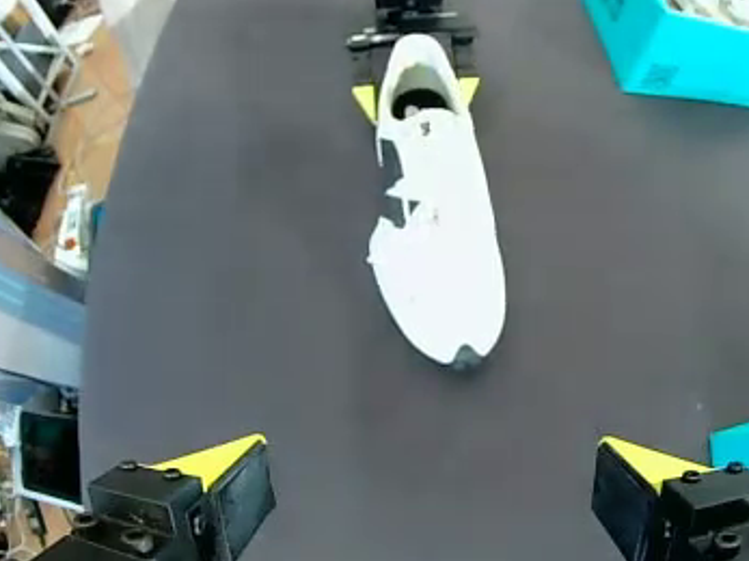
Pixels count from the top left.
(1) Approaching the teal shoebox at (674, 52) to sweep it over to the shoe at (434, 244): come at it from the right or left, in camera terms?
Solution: right
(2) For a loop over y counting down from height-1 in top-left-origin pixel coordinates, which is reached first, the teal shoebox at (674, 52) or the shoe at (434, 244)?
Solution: the shoe
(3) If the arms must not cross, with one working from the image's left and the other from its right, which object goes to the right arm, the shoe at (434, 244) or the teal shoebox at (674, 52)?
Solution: the teal shoebox
